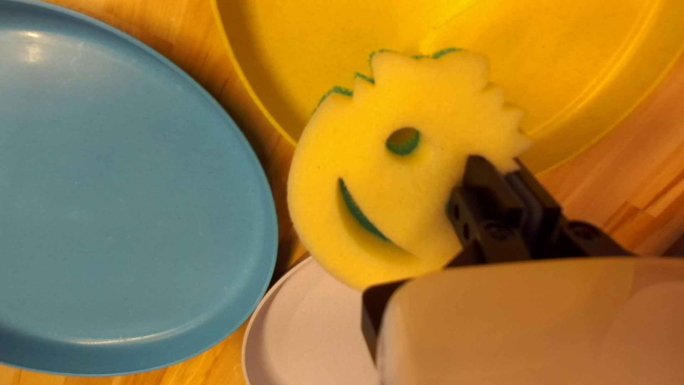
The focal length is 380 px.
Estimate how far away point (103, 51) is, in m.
0.194
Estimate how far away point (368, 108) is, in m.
0.137
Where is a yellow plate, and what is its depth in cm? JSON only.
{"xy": [580, 54], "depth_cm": 21.7}
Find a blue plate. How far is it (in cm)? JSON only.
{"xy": [139, 234], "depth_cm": 24.7}
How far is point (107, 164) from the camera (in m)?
0.223
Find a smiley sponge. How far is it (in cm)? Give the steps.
Position in the image: (421, 87)
Edges: (326, 270), (473, 53)
Size in pixels = √((473 − 326)² + (270 − 53)²) = 262 px
Real size ≈ 10.1 cm
Depth = focal length × real size / size in pixels = 380 × 10.1 / 262 = 14.6 cm
